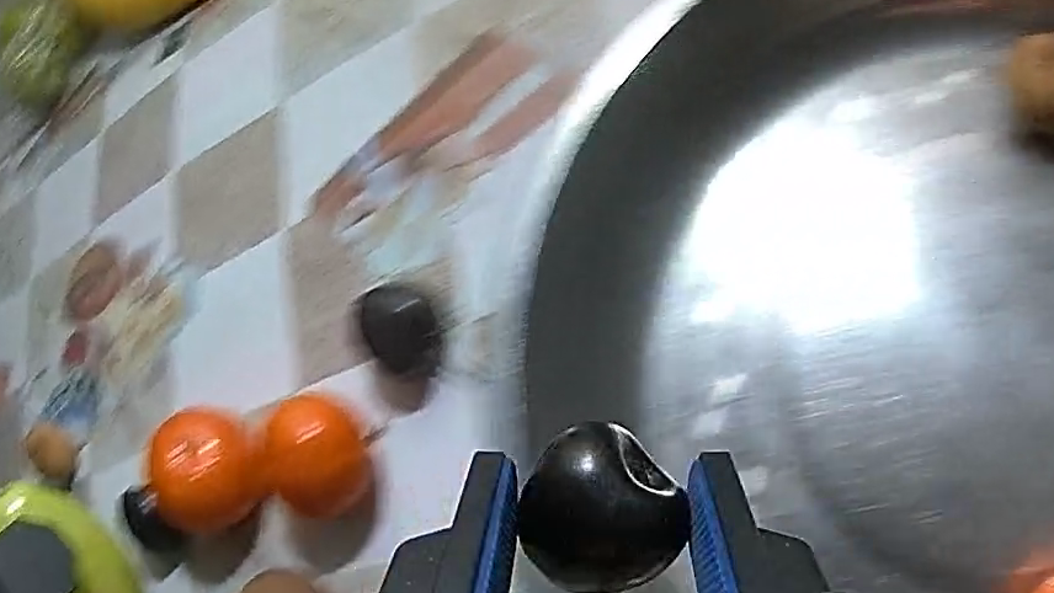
In the picture, is the dark plum further left or further right than the small brown fruit seen at 1047,80?

Left

Hey, in this wrist-cam shot, is the dark plum down or up from the small brown fruit seen at 1047,80?

Down

Would the dark plum be narrow enough for fingers opened to 2.4in? (Y/N)

Y

